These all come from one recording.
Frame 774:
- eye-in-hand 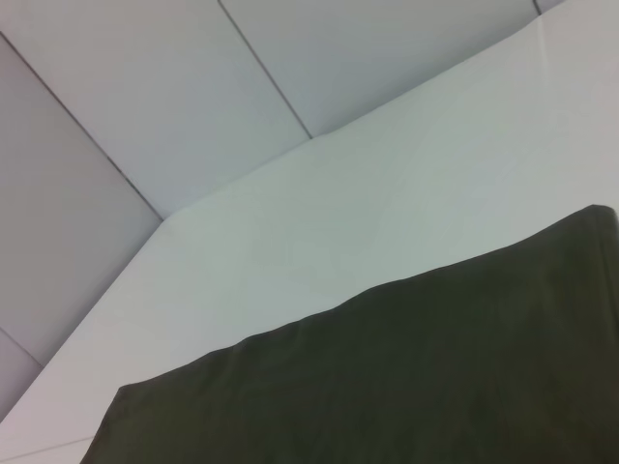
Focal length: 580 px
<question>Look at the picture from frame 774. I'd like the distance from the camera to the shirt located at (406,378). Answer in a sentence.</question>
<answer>I'd estimate 15.3 inches.</answer>
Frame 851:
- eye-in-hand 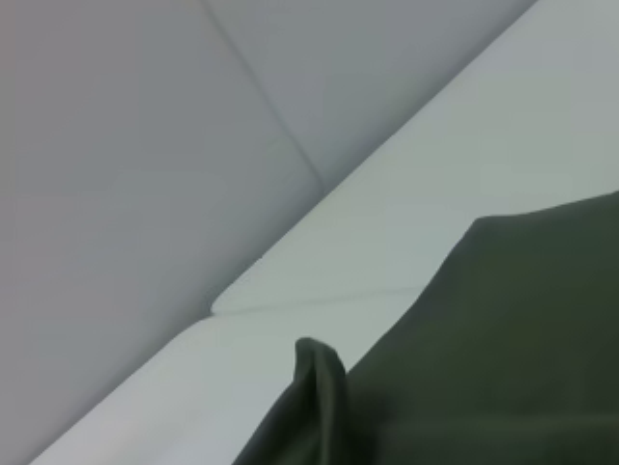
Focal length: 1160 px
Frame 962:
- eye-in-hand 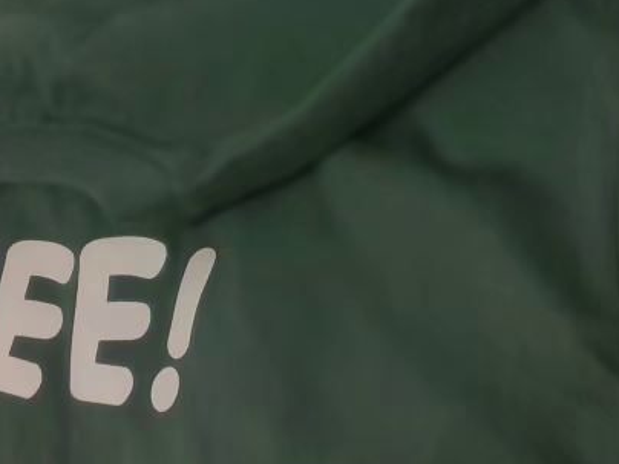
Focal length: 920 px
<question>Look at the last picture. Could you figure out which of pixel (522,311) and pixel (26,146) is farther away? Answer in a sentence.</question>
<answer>Pixel (26,146) lies farther out.</answer>
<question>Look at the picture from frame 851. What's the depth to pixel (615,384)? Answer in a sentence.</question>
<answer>It's about 18.6 inches away.</answer>
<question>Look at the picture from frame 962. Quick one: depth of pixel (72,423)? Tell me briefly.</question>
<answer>Somewhere near 11.9 inches.</answer>
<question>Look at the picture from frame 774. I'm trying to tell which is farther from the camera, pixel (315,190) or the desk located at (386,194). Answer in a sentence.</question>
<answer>Pixel (315,190) is farther.</answer>
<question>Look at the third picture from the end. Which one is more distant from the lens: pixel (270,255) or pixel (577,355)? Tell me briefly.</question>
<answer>Pixel (270,255).</answer>
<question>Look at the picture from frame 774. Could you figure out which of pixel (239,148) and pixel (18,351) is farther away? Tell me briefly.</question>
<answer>Pixel (239,148).</answer>
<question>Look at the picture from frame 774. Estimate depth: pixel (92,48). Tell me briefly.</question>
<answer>Depth: 40.2 inches.</answer>
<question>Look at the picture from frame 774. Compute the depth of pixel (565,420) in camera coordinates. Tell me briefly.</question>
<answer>Estimated at 11.6 inches.</answer>
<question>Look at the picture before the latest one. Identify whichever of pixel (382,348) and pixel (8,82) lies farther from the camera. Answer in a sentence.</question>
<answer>The more distant is pixel (8,82).</answer>
